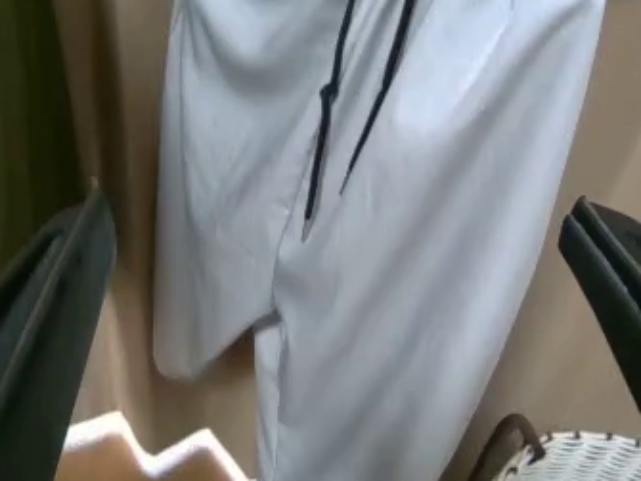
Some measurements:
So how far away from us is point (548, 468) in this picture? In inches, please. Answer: 26.4 in.
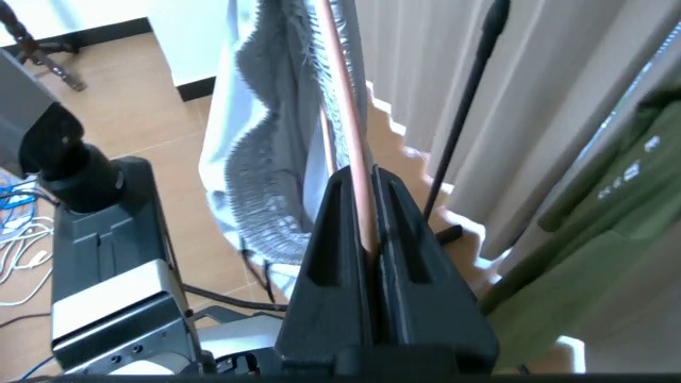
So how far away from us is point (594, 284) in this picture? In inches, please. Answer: 12.9 in.
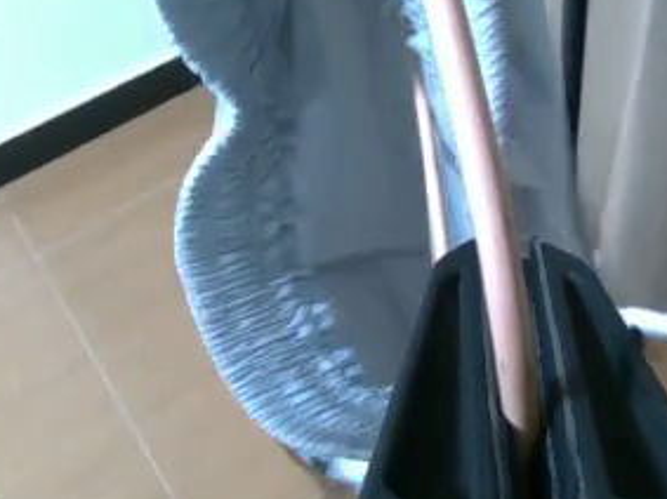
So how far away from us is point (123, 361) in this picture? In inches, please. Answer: 55.2 in.
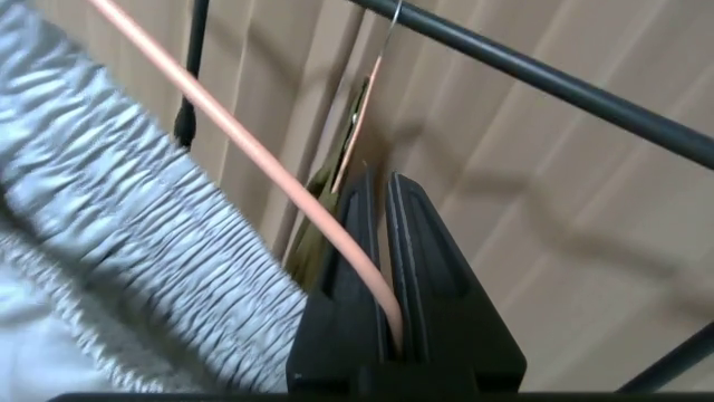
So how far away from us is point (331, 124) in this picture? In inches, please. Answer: 26.2 in.
